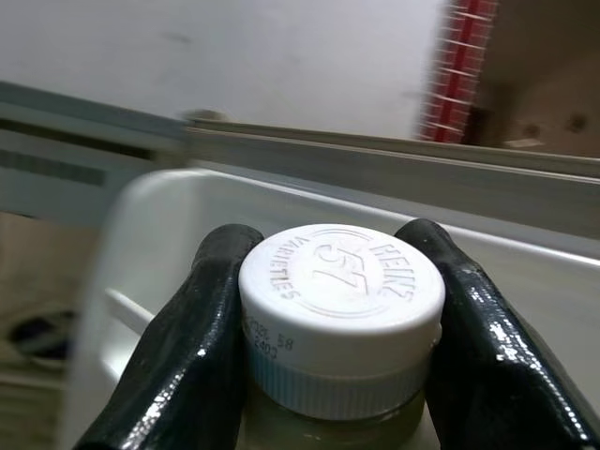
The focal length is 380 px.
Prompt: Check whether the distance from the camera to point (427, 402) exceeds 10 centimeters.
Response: No

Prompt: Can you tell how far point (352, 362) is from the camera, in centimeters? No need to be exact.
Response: About 6 centimeters

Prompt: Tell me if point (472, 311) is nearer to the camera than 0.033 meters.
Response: No

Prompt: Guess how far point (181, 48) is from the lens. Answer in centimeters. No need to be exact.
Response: About 83 centimeters

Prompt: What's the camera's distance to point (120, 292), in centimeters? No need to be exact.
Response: About 23 centimeters

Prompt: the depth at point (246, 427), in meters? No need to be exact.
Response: About 0.07 meters

